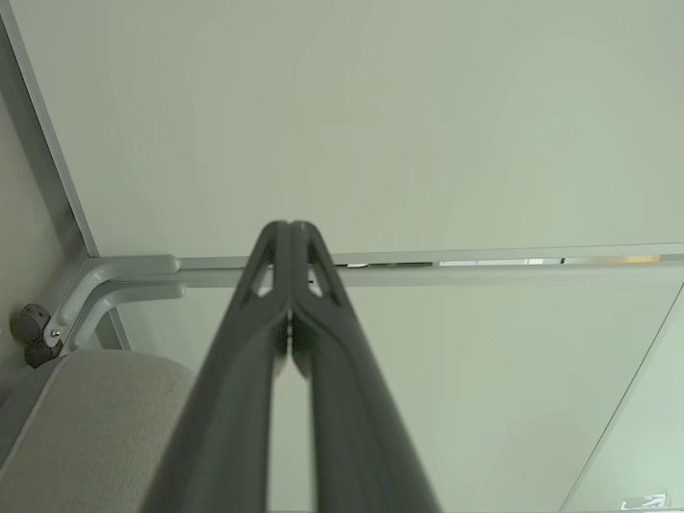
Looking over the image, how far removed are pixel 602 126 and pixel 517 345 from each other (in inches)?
19.81

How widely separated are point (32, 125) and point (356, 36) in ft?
1.950

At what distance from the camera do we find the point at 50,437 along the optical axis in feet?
1.921

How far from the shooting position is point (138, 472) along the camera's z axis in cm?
57.1

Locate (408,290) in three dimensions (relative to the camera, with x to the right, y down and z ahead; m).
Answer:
(0.130, 0.064, 0.972)

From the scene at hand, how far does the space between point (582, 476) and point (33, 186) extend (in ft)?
5.133

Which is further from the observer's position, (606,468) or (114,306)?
(606,468)

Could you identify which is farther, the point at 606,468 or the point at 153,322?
the point at 606,468

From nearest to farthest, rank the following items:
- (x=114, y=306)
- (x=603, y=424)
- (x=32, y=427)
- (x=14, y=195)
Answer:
(x=32, y=427)
(x=14, y=195)
(x=114, y=306)
(x=603, y=424)

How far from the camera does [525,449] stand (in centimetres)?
134.7

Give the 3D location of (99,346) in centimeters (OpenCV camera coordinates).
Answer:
(-54.5, 20.5, 102.3)

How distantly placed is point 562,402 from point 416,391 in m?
0.350

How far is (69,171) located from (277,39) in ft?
1.416

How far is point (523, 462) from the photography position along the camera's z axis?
1.388 m

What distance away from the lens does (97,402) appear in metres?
0.637

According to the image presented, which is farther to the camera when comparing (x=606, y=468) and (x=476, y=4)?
(x=606, y=468)

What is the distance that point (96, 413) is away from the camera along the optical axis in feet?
2.040

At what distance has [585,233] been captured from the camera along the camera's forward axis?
35.91 inches

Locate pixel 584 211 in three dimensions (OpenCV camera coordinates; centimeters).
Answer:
(42.2, -8.2, 88.0)

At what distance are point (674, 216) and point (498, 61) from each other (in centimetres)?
45.8

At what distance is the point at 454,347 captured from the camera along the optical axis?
42.69 inches

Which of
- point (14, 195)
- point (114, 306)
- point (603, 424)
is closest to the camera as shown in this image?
point (14, 195)

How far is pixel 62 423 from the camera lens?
0.604 metres
